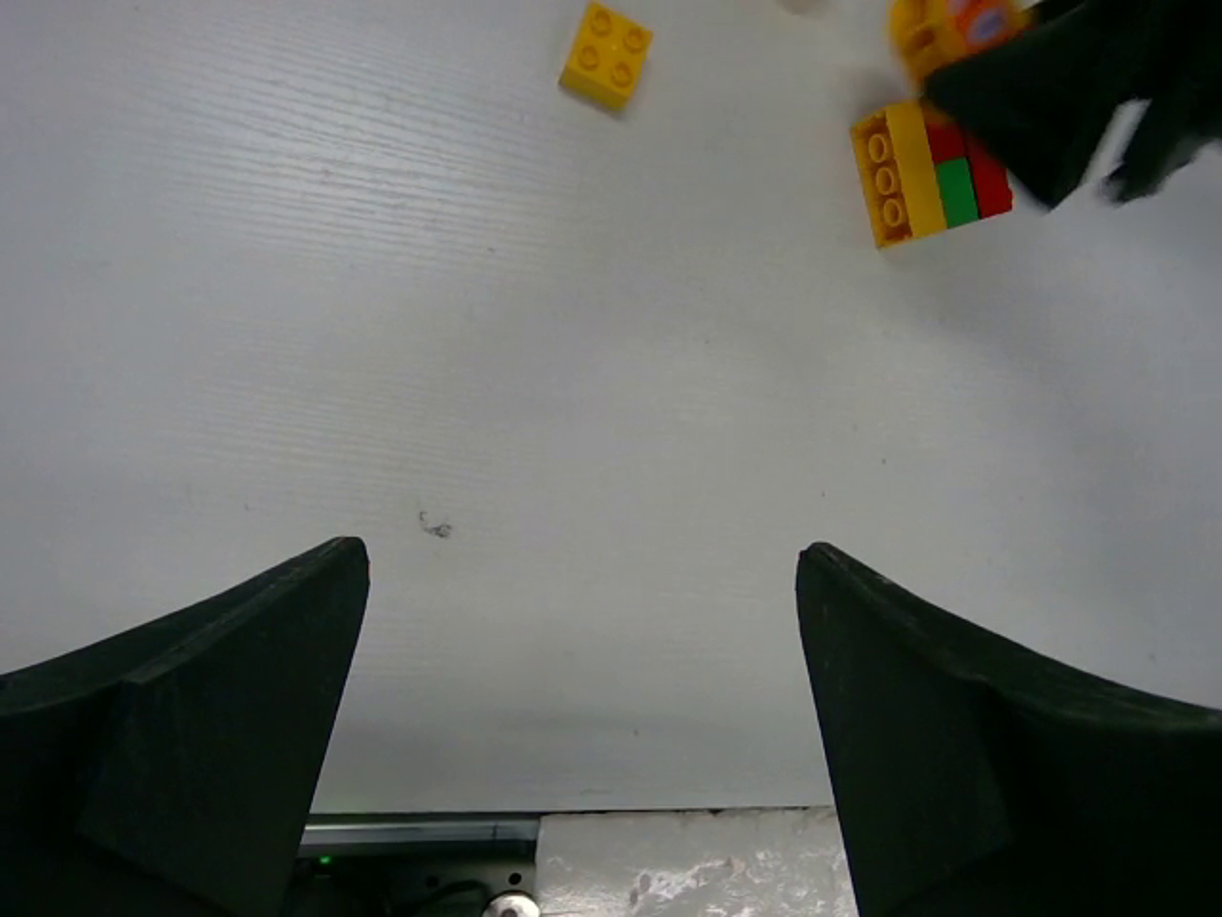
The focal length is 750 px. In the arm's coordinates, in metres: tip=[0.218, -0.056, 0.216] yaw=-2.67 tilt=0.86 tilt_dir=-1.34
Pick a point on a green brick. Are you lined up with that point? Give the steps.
Green brick: at (957, 191)
Spot straight below the gripper: (473, 481)
Error right in the image ≈ 0.228 m
Error up in the image ≈ 0.140 m
Image right, in the arm's axes = (cos(yaw), sin(yaw)) = (cos(-2.67), sin(-2.67)) = (-0.891, -0.454)
Image up, in the arm's axes = (-sin(yaw), cos(yaw)) = (0.454, -0.891)
Move = error right × image right + error up × image up = 0.228 × (-0.891, -0.454) + 0.140 × (0.454, -0.891) = (-0.140, -0.228) m
New position = tip + move = (0.218, -0.056) + (-0.140, -0.228) = (0.078, -0.284) m
Length of the move = √((-0.140)² + (-0.228)²) = 0.268 m
Lined up (within 0.02 m)? 0.268 ≥ 0.02, so no
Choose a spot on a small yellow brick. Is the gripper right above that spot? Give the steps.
Small yellow brick: at (608, 52)
Spot straight below the gripper: (473, 481)
Error right in the image ≈ 0.057 m
Error up in the image ≈ 0.188 m
Image right, in the arm's axes = (cos(yaw), sin(yaw)) = (cos(-2.67), sin(-2.67)) = (-0.891, -0.454)
Image up, in the arm's axes = (-sin(yaw), cos(yaw)) = (0.454, -0.891)
Move = error right × image right + error up × image up = 0.057 × (-0.891, -0.454) + 0.188 × (0.454, -0.891) = (0.035, -0.193) m
New position = tip + move = (0.218, -0.056) + (0.035, -0.193) = (0.253, -0.249) m
Length of the move = √(0.035² + (-0.193)²) = 0.196 m
Lined up (within 0.02 m)? 0.196 ≥ 0.02, so no
